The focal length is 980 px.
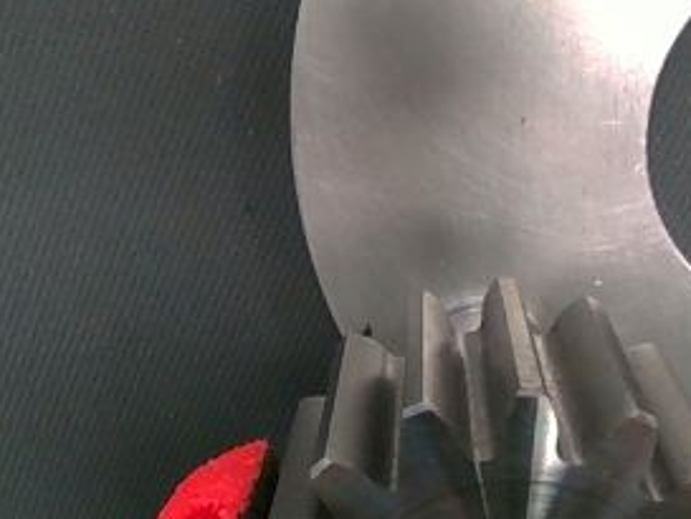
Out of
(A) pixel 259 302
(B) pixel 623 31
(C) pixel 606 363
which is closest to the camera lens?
(C) pixel 606 363

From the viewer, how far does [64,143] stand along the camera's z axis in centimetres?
12.3

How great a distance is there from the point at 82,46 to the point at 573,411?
0.07m

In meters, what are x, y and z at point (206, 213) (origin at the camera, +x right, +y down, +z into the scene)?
(-0.017, -0.006, 0.124)

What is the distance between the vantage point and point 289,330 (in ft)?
0.42

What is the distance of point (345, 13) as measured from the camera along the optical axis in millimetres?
108

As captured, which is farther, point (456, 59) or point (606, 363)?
point (456, 59)

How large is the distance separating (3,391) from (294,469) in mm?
65

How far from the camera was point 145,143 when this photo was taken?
4.80 inches

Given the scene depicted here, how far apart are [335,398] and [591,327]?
2.4cm

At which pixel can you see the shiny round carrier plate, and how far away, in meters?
[474, 39], 0.108 meters

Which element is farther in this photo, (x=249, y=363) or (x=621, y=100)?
(x=249, y=363)

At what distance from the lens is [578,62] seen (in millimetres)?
108

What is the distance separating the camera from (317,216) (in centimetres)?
11.7

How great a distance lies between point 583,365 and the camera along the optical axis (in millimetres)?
84

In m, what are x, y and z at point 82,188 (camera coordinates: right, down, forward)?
(-0.033, -0.009, 0.124)

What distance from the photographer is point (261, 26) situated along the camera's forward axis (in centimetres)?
11.6

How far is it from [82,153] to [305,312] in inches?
1.35
